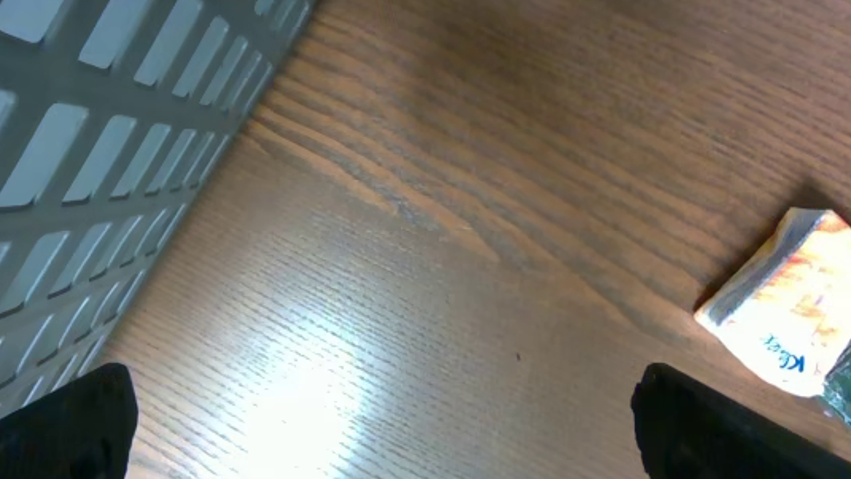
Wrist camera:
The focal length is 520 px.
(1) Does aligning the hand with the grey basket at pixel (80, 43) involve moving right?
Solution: No
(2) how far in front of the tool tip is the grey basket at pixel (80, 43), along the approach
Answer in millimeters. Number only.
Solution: 36
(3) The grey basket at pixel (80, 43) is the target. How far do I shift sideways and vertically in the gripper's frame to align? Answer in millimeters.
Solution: 59 left and 57 up
